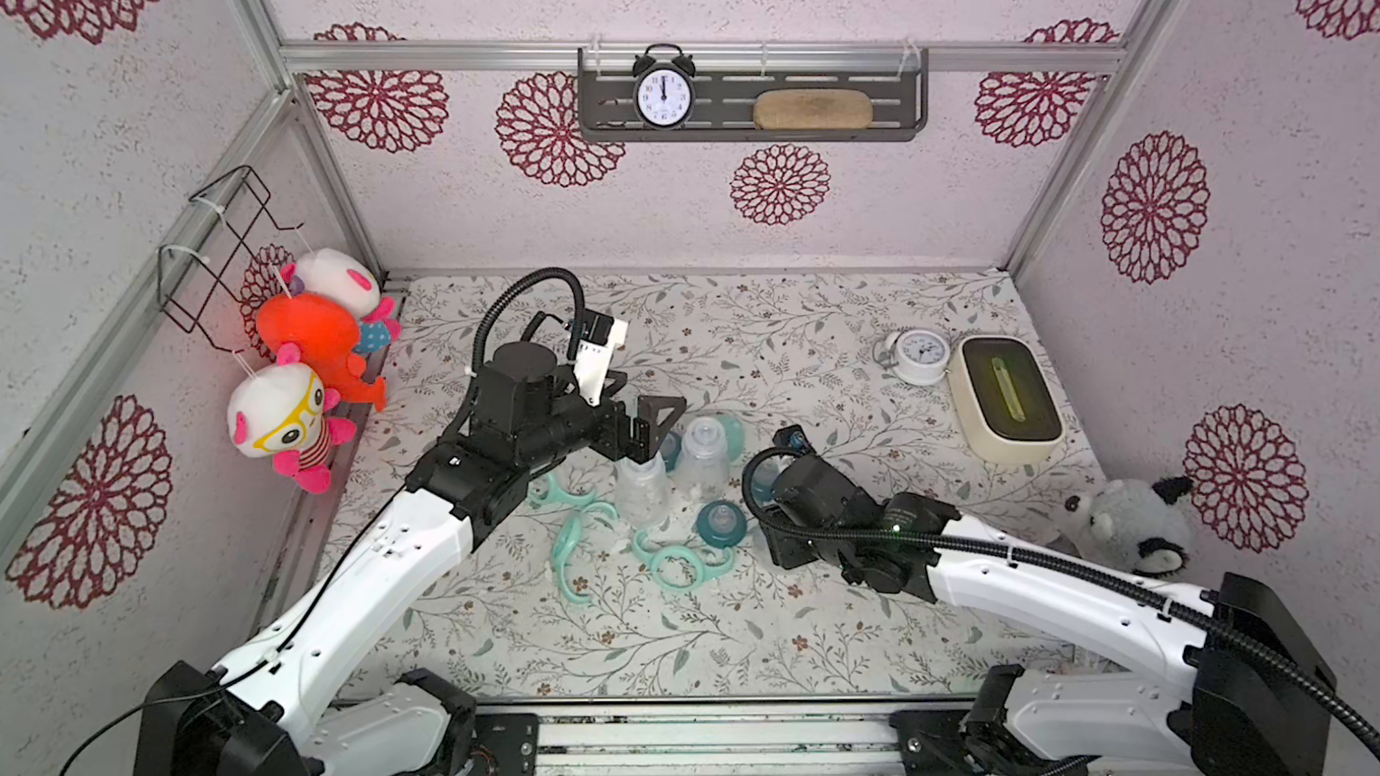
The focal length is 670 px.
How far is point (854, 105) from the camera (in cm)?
92.9
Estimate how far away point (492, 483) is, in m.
0.553
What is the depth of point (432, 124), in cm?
104.5
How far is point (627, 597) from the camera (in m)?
0.868
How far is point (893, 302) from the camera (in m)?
1.203
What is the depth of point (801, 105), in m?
0.920
